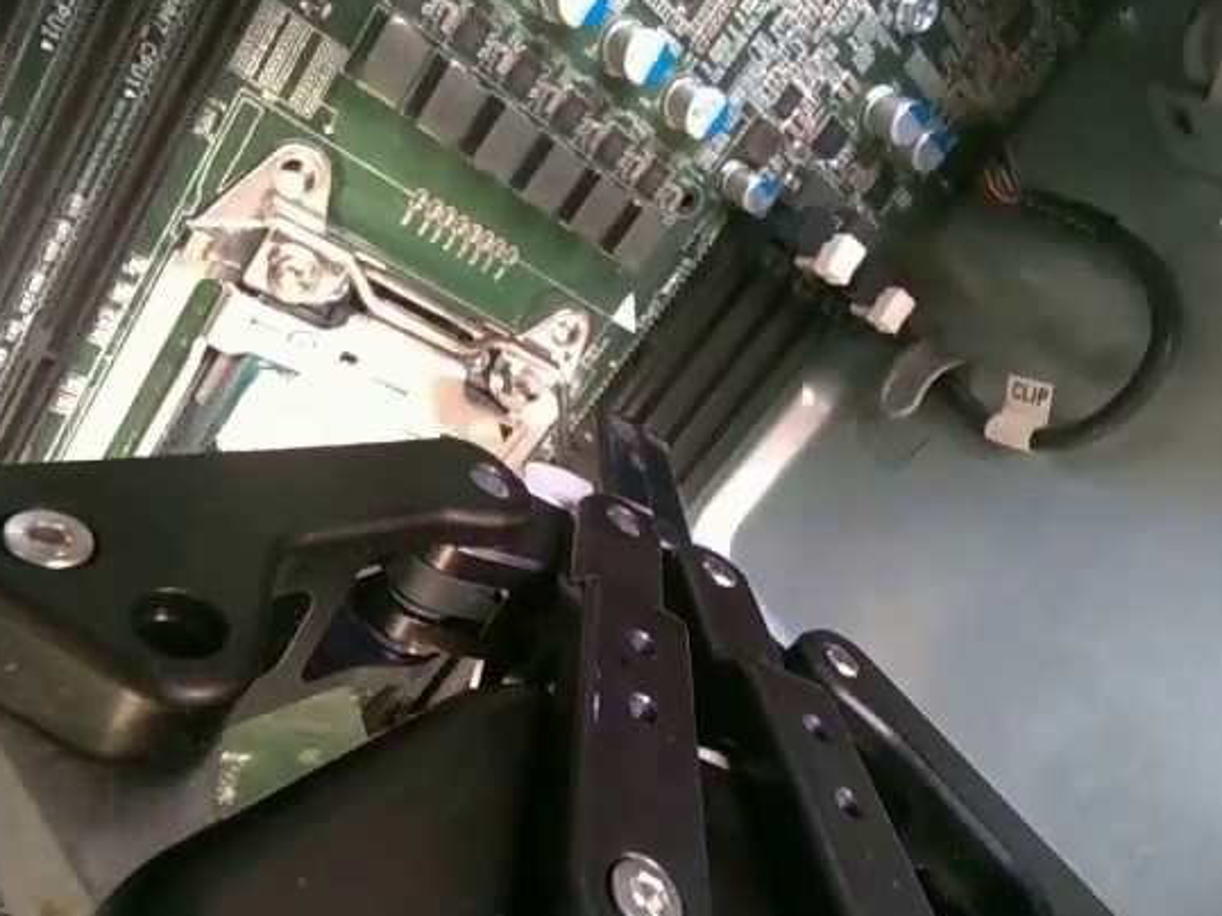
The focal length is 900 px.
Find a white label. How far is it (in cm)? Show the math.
Pixel: (1021, 418)
Endpoints: (1007, 445), (1036, 381)
Span in pixels = sqrt((1036 - 1007)^2 + (445 - 381)^2) = 70 px
Actual span: about 1.3 cm
Distance from the camera = focal length * actual span / span in pixels = 900 * 1.3 / 70 = 16.7 cm
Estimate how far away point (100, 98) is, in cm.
11.8
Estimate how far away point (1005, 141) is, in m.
0.177
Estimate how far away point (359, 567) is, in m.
0.093
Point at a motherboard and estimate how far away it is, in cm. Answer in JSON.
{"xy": [193, 200], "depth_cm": 13.0}
